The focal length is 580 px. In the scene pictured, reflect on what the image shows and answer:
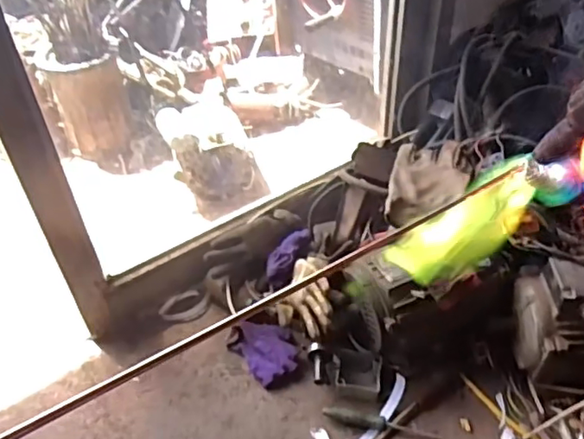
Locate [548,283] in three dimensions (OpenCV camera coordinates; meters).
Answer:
(0.393, 0.097, 0.890)

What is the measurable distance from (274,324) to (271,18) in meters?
0.96

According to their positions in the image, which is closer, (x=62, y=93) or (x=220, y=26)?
(x=62, y=93)

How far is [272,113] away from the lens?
148.0cm

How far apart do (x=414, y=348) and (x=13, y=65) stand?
77.0 centimetres

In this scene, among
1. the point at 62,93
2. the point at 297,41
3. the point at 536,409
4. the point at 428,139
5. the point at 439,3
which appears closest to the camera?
the point at 536,409

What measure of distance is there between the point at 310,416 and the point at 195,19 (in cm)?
124.7

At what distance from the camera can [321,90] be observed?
1580mm

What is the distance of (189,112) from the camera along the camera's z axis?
1314mm

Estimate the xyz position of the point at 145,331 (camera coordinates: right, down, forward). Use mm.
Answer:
(-266, 203, 1053)

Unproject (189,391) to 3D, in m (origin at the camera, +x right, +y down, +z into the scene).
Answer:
(-0.173, 0.292, 0.983)

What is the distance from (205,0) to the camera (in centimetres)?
172.5

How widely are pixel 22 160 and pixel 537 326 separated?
780mm

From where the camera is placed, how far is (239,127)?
1.32 metres

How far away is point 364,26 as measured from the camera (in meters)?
1.34

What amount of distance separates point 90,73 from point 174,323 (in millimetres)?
672

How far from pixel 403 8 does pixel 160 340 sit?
2.476 ft

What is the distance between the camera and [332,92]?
1.56 metres

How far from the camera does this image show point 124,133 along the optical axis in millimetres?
1470

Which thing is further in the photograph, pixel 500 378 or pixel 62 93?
pixel 62 93

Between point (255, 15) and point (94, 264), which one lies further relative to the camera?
point (255, 15)

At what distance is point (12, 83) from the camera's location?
71.8 cm

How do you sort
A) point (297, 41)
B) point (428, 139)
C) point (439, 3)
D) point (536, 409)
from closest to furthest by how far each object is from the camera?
point (536, 409)
point (439, 3)
point (428, 139)
point (297, 41)
